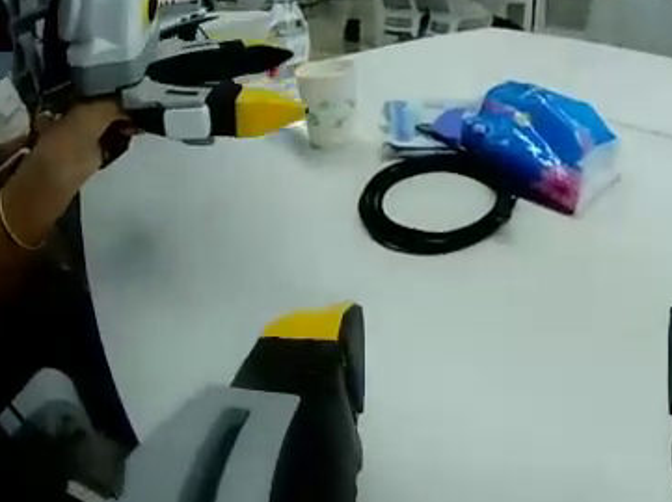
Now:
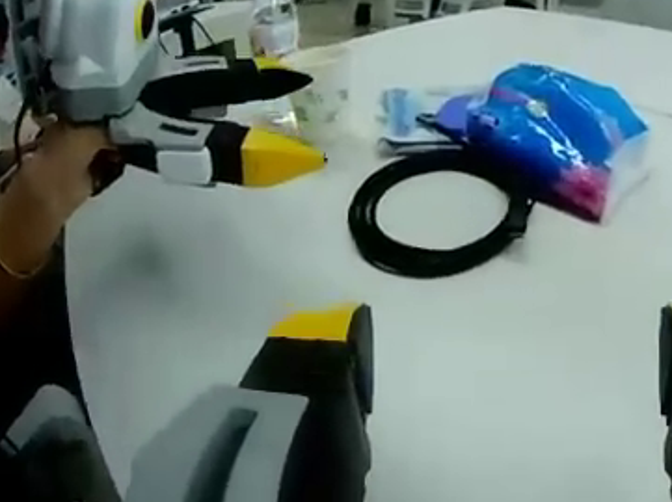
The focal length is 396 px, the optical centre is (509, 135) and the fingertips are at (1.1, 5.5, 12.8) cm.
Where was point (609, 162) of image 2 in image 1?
[581, 163]
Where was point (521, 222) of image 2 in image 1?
[507, 212]
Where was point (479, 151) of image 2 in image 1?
[472, 156]
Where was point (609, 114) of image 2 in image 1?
[583, 124]
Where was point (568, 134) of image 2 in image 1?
[548, 141]
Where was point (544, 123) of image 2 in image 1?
[527, 132]
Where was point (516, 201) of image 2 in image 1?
[502, 197]
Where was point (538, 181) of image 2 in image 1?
[522, 180]
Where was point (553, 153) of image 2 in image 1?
[535, 157]
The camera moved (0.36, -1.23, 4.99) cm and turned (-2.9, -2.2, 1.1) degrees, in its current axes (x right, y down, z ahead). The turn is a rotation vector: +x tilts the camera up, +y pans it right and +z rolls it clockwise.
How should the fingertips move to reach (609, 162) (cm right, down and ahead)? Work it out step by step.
Match in image 1: (581, 163)
Lens distortion: small
Corrected for the turn = (581, 163) rotated by (2.9, 2.2, -1.1) degrees = (597, 142)
Shift in y = 142 - 162 = -20 px
Pixels from centre = 142 - 135 = 7 px
Depth = (focal length × move down - pixels from centre × move ahead) / shift = (396 × (-1.23) - 7 × 4.99) / (-20) = (-487.08 - 34.93) / (-20) = -522.01 / (-20) = 26.1 cm
Right of the camera = (x - centre x) × depth / focal length = (609 - 509) × 26.1 / 396 = 6.6 cm
Down from the camera = (y - centre y) × depth / focal length = (162 - 135) × 26.1 / 396 = 1.8 cm
From the fingertips = (right, down, depth) - fingertips = (6.6, 1.8, 26.1) - (1.1, 5.5, 12.8) = (5.5, -3.7, 13.3) cm
Between the fingers? no
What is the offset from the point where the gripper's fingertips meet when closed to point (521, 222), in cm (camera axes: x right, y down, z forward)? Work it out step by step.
Match in image 1: (507, 212)
Lens distortion: small
Corrected for the turn = (507, 212) rotated by (2.9, 2.2, -1.1) degrees = (523, 191)
Shift in y = 191 - 222 = -31 px
Pixels from centre = 191 - 135 = 56 px
Depth = (focal length × move down - pixels from centre × move ahead) / shift = (396 × (-1.23) - 56 × 4.99) / (-31) = (-487.08 - 279.44) / (-31) = -766.52 / (-31) = 24.7 cm
Right of the camera = (x - centre x) × depth / focal length = (521 - 509) × 24.7 / 396 = 0.7 cm
Down from the camera = (y - centre y) × depth / focal length = (222 - 135) × 24.7 / 396 = 5.4 cm
From the fingertips = (right, down, depth) - fingertips = (0.7, 5.4, 24.7) - (1.1, 5.5, 12.8) = (-0.4, -0.1, 11.9) cm
Between the fingers? no
